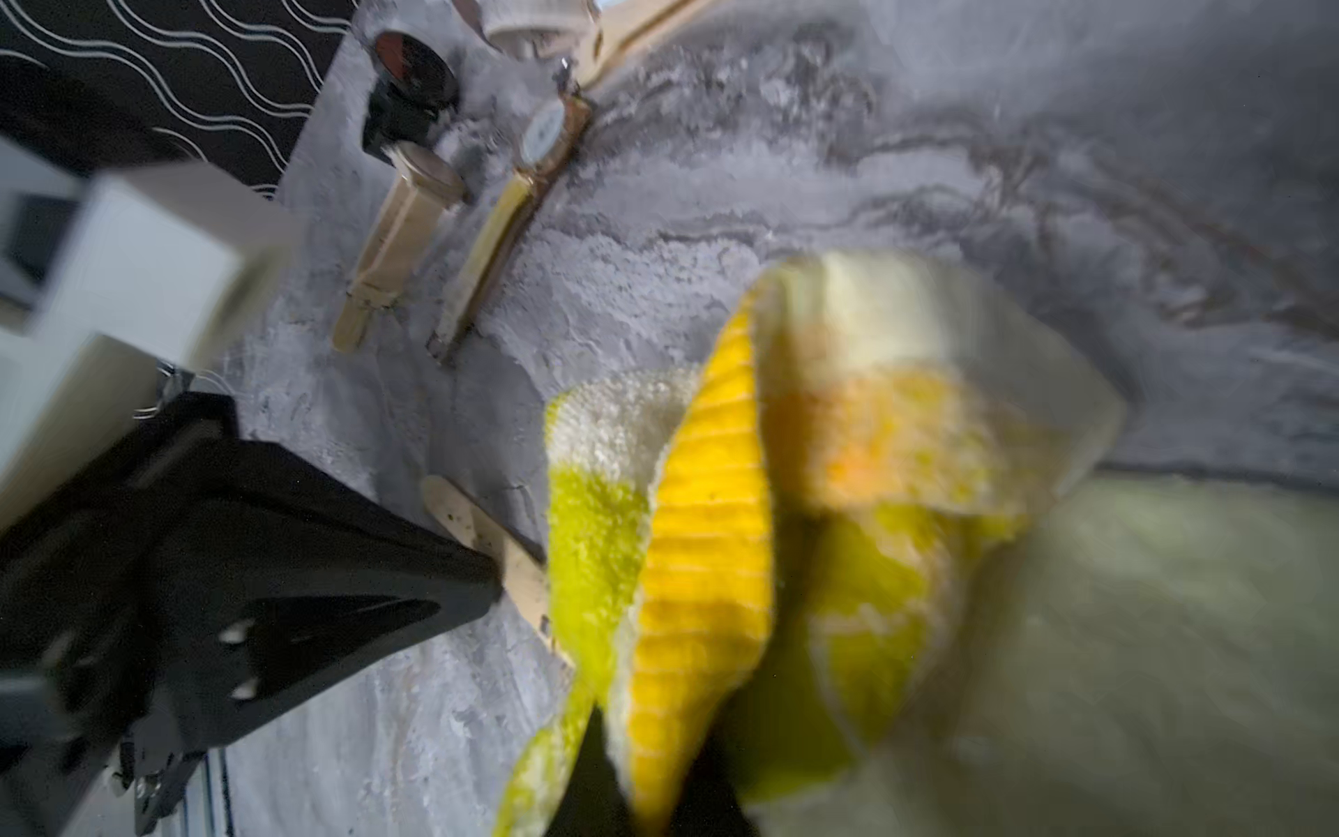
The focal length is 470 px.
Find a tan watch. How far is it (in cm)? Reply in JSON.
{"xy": [560, 120], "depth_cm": 18.0}
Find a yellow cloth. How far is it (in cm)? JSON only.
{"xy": [764, 559], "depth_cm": 6.5}
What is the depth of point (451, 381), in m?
0.203
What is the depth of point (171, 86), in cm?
40.3
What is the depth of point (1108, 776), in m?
0.074
